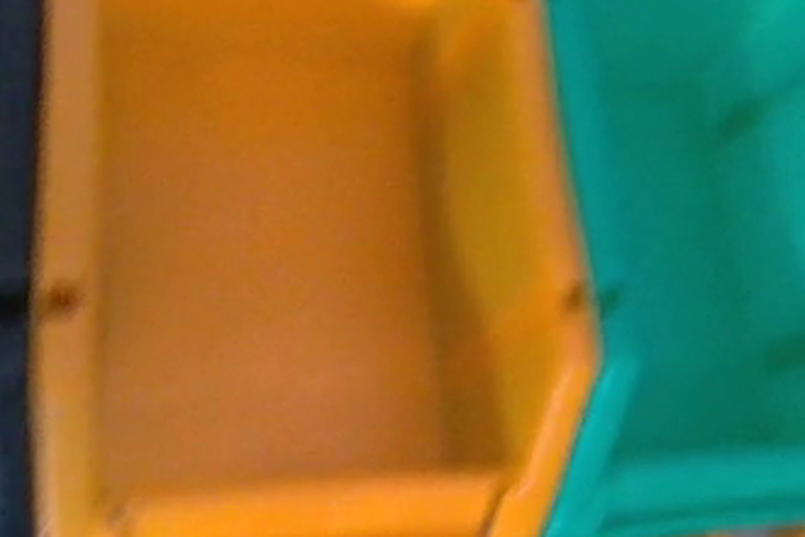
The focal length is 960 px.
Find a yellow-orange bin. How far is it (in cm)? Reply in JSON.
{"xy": [269, 245], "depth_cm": 28.6}
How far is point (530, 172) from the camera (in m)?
0.242
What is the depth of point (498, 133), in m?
0.259
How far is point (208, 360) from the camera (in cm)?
26.9
